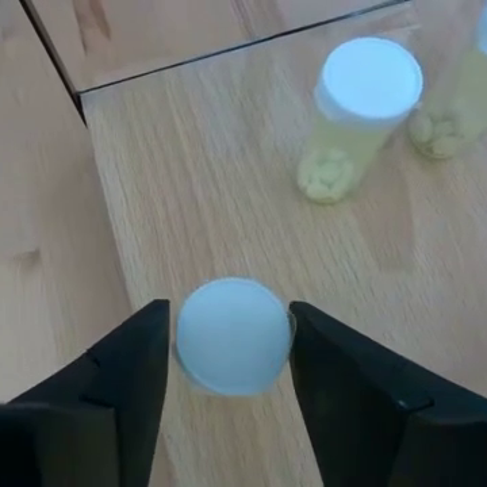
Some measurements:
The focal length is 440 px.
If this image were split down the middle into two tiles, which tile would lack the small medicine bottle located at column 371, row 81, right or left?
left
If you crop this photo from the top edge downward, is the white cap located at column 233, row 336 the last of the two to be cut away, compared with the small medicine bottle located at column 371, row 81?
yes
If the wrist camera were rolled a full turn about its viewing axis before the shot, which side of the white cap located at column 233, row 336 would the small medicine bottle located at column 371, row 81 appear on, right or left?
right
